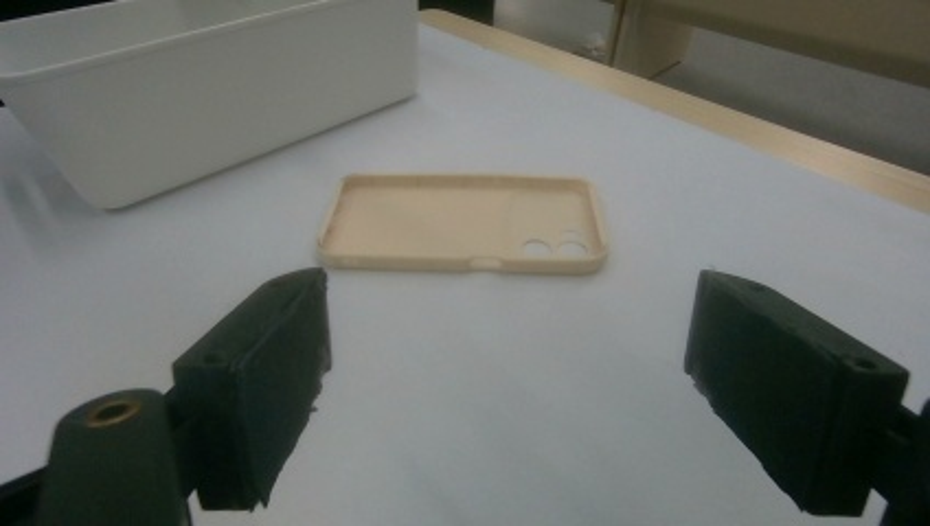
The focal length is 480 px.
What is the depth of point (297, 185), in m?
0.329
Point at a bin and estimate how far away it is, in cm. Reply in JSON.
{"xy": [207, 90], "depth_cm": 30.0}
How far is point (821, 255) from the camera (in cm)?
27.6
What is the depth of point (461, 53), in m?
0.487
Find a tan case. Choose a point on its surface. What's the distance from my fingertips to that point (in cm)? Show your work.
Where the fingertips would meet: pixel (501, 290), depth ≈ 11.2 cm
Tan case: pixel (461, 220), depth ≈ 30.1 cm
Ahead = object depth − fingertip depth = 30.1 − 11.2 = 18.9 cm
Right of the fingertips ≈ -1.0 cm
Down from the fingertips ≈ -3.3 cm
Total distance = √(ahead² + right² + down²) = √(18.9² + (-1.0)² + (-3.3)²) = 19.2 cm
